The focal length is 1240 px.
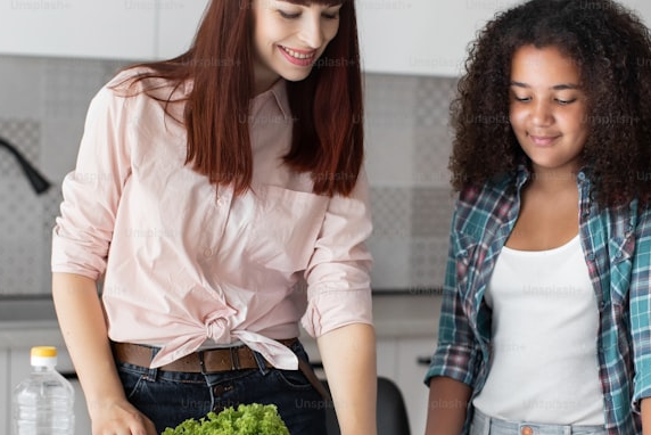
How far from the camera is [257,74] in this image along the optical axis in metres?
1.86

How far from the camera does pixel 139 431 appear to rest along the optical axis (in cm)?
164

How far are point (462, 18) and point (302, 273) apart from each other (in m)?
1.49

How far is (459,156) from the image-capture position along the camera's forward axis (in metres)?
2.01

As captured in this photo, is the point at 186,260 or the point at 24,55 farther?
the point at 24,55

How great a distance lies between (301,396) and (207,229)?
0.96 feet

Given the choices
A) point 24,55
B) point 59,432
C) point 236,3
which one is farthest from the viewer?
point 24,55

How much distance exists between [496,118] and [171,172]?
518 mm

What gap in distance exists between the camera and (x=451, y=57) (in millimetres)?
3243

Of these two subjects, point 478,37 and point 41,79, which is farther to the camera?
point 41,79

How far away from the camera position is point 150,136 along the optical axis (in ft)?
5.86

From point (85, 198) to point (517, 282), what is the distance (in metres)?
0.66

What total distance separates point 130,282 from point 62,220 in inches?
5.5

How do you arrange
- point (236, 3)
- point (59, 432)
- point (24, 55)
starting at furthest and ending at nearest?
point (24, 55)
point (236, 3)
point (59, 432)

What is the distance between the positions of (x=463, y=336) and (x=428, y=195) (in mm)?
1800

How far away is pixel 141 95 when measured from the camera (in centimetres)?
179

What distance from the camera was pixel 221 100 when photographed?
178 centimetres

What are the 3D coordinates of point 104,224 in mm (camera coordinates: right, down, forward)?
(-322, 11, 1810)

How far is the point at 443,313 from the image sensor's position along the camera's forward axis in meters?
1.99

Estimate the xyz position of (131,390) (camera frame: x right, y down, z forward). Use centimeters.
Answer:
(-28, 25, 180)

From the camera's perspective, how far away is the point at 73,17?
2899 millimetres

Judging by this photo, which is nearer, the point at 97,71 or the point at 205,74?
the point at 205,74

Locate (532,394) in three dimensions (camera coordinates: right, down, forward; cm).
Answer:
(31, 26, 185)
